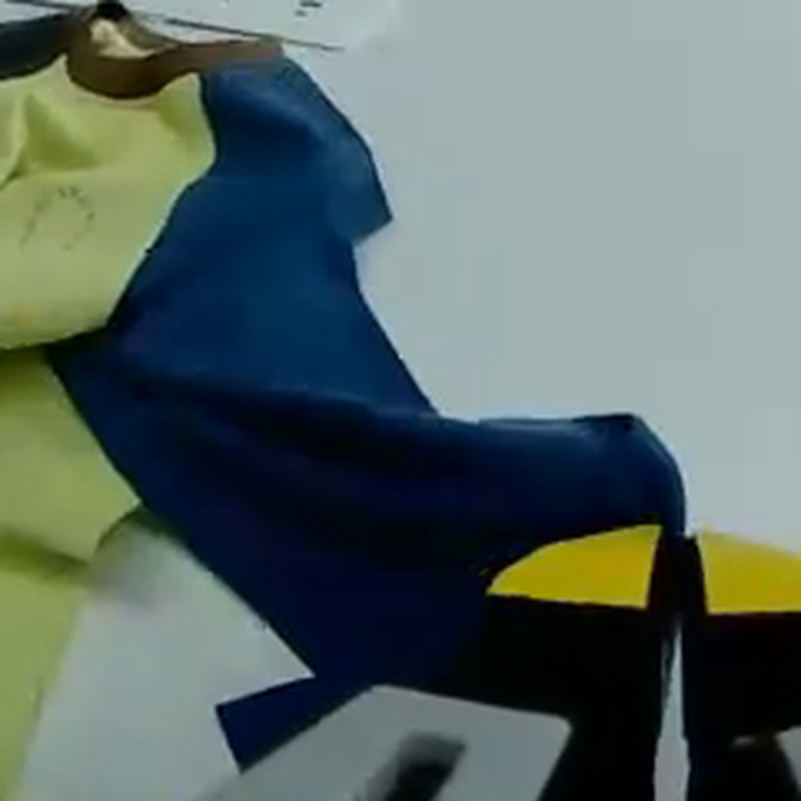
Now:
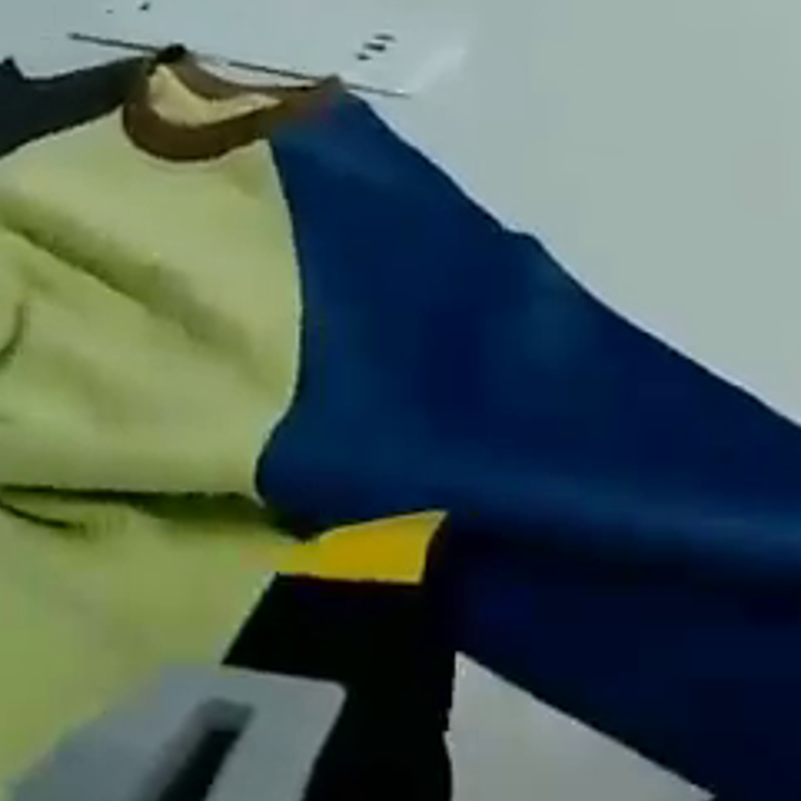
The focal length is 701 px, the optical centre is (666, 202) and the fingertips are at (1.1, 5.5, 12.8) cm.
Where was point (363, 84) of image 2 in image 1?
[298, 39]
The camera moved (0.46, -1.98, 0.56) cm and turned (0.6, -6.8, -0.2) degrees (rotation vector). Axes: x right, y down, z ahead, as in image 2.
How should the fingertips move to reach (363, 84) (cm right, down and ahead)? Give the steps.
In image 1: (298, 39)
Lens distortion: too large to triangulate
Estimated depth ≈ 30.8 cm
Right of the camera ≈ -14.4 cm
Down from the camera ≈ -5.6 cm
Offset = (right, down, depth) − fingertips = (-14.4, -5.6, 30.8) − (1.1, 5.5, 12.8) = (-15.5, -11.1, 18.0) cm
Would closing now pinch that exact spot? no
